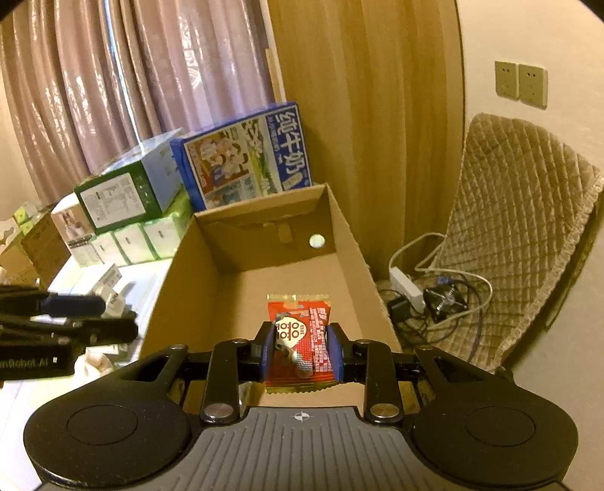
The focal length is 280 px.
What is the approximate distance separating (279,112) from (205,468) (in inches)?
24.59

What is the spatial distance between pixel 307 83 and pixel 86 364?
71.4 centimetres

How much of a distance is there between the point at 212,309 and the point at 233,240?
0.375ft

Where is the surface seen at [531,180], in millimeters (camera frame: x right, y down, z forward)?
(459, -161, 409)

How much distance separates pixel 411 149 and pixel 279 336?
739 millimetres

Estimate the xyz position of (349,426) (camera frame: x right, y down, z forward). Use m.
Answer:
(0.010, 0.035, 0.053)

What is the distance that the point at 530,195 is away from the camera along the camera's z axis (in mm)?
417

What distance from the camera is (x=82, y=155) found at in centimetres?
125.4

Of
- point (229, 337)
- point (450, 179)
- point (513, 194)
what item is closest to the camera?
point (229, 337)

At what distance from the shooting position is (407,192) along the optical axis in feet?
2.580

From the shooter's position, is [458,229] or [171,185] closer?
[171,185]

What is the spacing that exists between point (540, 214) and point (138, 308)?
2.586ft

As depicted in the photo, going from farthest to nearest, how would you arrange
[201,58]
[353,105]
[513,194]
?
[201,58] → [353,105] → [513,194]

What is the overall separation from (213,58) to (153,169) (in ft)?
3.516

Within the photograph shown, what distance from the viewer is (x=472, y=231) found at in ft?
2.128

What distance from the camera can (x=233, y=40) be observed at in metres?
1.075

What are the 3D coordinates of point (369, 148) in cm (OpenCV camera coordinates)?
(18.0, -29.9, 69.5)

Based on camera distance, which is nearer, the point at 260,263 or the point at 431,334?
the point at 260,263

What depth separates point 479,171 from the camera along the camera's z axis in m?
0.578

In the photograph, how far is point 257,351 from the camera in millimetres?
97

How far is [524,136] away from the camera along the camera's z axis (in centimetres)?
39.8

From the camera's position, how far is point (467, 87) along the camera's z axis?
57.8 centimetres

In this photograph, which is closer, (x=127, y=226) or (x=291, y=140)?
(x=127, y=226)
